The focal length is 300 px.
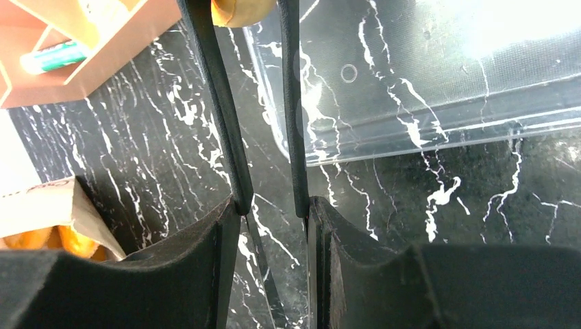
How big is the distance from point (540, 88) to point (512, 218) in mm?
67

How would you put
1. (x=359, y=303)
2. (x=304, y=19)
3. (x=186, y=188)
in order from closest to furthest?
(x=359, y=303) → (x=304, y=19) → (x=186, y=188)

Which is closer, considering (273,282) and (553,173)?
(553,173)

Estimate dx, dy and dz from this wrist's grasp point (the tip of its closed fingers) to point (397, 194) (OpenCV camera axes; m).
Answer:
(0.076, 0.000, 0.038)

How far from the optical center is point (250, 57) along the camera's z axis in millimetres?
221

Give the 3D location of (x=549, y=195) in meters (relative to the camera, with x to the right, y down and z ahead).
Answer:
(0.126, 0.014, 0.143)

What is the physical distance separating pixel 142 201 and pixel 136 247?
106 millimetres

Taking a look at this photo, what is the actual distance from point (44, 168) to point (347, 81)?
26.59 inches

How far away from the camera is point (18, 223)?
0.315 meters

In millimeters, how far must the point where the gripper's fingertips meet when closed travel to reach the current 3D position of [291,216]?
100

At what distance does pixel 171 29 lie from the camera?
0.260 m

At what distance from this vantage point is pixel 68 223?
0.996 ft

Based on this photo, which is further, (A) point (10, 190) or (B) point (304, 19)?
(A) point (10, 190)

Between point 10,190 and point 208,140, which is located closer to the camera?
point 208,140

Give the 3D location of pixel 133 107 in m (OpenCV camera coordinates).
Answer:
(-0.179, -0.069, 0.336)

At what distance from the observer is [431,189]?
0.572ft

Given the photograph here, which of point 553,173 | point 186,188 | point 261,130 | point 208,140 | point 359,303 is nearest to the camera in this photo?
point 359,303

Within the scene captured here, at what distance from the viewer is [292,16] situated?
0.349ft

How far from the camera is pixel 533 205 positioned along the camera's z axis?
0.486ft

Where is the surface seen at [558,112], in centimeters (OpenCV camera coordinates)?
(12.1, -2.5, 13.2)

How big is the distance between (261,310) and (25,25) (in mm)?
370

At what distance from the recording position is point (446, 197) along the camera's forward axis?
0.171 m

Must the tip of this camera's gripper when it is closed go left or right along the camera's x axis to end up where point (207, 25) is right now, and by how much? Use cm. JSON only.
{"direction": "left", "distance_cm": 2.1}

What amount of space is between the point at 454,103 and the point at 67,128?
21.23 inches

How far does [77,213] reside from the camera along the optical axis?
34.9cm

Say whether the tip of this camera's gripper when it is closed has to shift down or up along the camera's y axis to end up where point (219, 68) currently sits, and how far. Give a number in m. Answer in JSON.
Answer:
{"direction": "up", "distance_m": 0.053}
